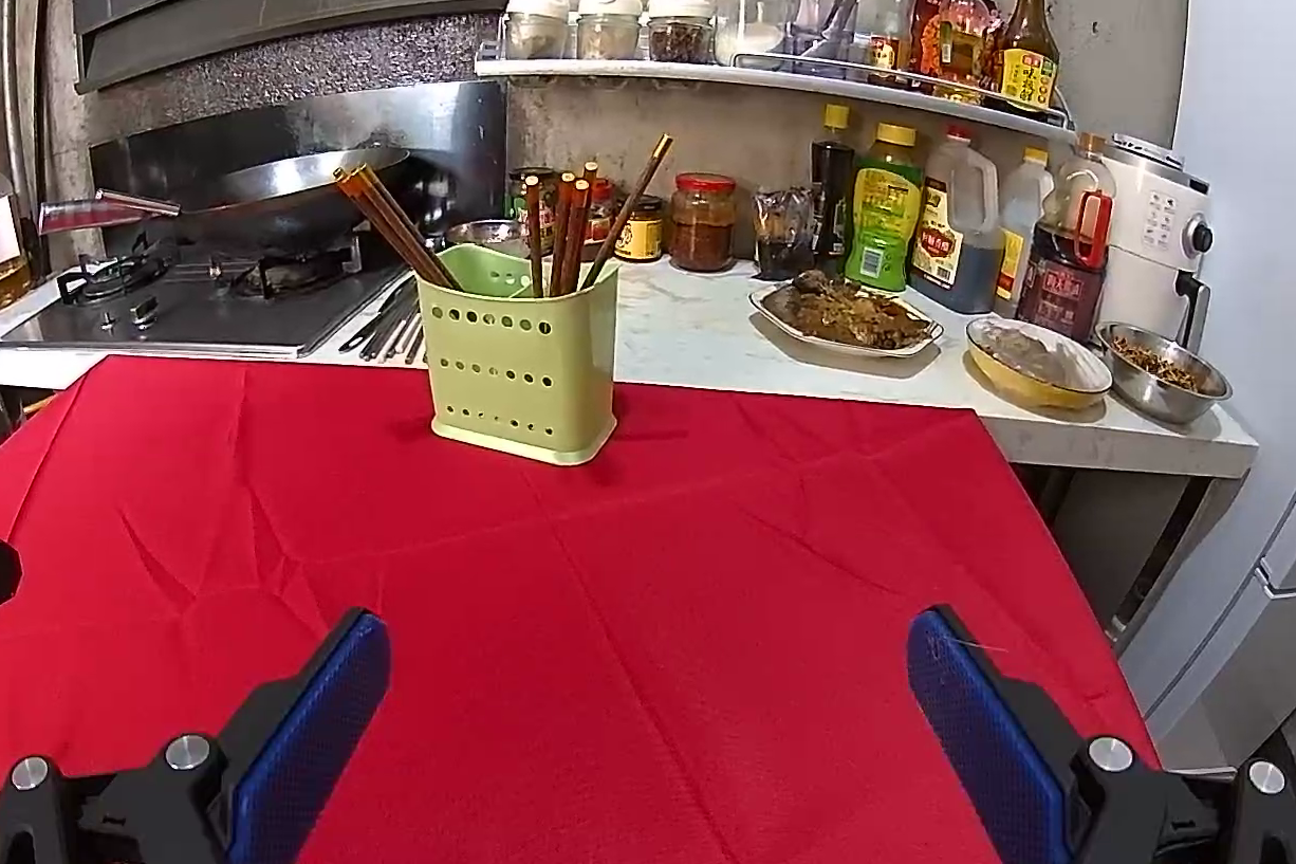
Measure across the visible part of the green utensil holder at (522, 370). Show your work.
Actual size ≈ 15.7 cm
Edge pixels: (514, 453), (518, 258)
Size in the image = √((518 - 514)² + (453 - 258)²) = 195 px
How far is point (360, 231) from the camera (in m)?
0.794
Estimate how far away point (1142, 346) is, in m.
0.674
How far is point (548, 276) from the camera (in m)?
0.413
